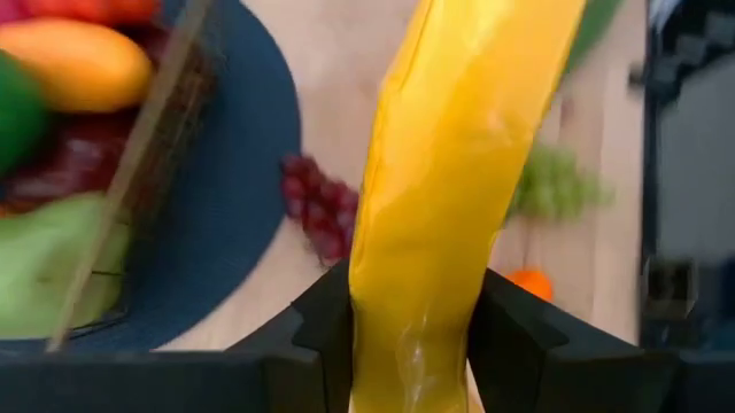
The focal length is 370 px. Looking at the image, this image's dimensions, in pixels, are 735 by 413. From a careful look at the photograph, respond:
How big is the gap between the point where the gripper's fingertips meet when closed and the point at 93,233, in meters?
0.18

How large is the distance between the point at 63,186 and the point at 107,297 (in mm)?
71

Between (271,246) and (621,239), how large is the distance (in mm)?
320

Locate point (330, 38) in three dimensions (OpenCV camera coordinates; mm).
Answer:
(-39, -166, 358)

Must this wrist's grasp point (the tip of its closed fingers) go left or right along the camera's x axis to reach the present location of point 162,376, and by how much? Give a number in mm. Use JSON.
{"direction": "left", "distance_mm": 30}

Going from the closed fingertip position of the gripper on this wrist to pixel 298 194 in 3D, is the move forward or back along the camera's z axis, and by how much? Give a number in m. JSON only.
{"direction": "forward", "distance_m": 0.173}

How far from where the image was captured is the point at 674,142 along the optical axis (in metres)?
0.38

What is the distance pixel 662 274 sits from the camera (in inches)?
12.47

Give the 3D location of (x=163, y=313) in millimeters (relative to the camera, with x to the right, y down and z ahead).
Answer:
(-155, 78, 277)

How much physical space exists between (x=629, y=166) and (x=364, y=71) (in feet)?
0.92

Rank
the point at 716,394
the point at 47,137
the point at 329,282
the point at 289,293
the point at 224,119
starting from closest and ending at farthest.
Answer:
the point at 716,394, the point at 329,282, the point at 47,137, the point at 289,293, the point at 224,119

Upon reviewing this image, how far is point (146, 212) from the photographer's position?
0.802 feet

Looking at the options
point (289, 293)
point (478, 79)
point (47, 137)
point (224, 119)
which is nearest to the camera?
point (478, 79)

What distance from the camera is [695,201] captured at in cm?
37.1

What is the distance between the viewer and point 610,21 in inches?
14.65

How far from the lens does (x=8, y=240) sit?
0.602 ft

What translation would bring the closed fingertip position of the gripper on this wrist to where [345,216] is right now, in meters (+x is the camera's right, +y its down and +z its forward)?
(-0.028, -0.014, 0.160)

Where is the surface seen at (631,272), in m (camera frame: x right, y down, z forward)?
(0.241, 0.058, 0.340)

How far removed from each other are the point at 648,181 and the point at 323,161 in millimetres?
322

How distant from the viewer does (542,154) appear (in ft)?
1.00

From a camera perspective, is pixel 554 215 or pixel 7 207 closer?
pixel 7 207

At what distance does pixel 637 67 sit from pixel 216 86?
43.7 cm

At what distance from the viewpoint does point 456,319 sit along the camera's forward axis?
81 mm

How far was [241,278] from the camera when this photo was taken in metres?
0.29

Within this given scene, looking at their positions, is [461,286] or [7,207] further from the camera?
[7,207]

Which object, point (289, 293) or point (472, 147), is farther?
point (289, 293)

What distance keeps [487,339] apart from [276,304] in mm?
239
